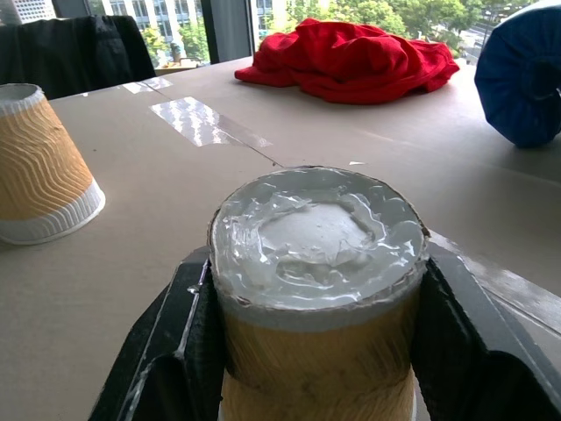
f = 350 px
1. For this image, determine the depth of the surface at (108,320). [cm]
It's about 16.8 cm away.
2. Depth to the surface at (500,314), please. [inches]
The camera is 2.4 in from the surface at (500,314).
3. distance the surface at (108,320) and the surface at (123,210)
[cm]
roughly 10.3 cm
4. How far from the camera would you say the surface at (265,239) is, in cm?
Close to 7.8 cm.
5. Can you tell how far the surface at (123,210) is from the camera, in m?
Depth: 0.251 m.
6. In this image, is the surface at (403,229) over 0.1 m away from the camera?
No.
